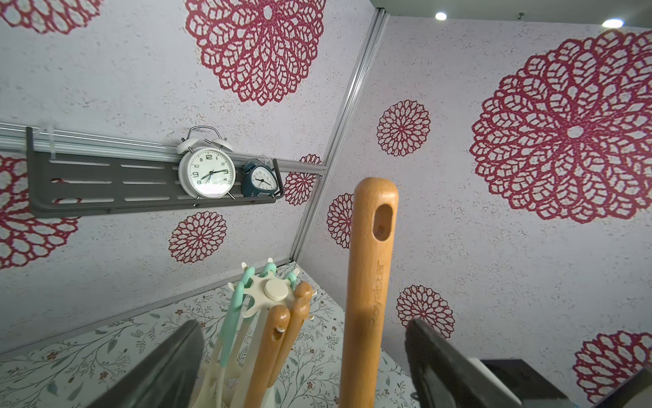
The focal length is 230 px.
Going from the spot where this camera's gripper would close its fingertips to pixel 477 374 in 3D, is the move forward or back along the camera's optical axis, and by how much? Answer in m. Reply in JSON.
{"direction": "back", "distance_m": 0.027}

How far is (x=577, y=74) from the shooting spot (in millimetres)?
501

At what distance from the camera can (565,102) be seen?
51.3 centimetres

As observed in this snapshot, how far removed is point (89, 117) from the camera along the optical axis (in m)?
0.389

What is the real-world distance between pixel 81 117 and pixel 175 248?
343mm

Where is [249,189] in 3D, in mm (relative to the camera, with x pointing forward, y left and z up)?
(572, 151, 29)

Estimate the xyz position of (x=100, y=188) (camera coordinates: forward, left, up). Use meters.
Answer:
(0.382, 0.352, 0.021)

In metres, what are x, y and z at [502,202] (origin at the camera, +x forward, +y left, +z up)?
(0.591, -0.502, -0.002)

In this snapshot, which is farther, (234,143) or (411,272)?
(411,272)

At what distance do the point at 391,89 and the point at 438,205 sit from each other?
385 millimetres

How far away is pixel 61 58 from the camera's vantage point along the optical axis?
0.342m

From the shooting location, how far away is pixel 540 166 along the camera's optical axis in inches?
21.42

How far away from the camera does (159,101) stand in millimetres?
445

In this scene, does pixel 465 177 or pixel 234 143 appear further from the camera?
pixel 465 177

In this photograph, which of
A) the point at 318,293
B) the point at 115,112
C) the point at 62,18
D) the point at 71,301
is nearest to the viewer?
the point at 62,18

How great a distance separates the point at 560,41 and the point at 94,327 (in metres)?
1.233

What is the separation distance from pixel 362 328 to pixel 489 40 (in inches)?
31.68

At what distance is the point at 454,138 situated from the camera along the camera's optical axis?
2.139 feet

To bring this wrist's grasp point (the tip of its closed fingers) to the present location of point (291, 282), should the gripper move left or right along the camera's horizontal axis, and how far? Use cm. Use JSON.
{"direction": "left", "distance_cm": 2.3}

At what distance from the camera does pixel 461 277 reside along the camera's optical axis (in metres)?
0.658

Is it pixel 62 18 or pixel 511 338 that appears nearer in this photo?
pixel 62 18

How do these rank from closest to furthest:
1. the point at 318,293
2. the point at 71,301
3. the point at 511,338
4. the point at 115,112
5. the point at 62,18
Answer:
1. the point at 62,18
2. the point at 115,112
3. the point at 71,301
4. the point at 511,338
5. the point at 318,293

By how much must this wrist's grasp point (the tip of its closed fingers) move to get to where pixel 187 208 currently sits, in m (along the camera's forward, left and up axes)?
(0.380, 0.254, 0.038)

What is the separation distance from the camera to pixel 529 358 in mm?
570

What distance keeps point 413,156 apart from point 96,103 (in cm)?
77.2

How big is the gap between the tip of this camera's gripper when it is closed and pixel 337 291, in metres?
0.904

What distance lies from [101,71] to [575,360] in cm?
110.3
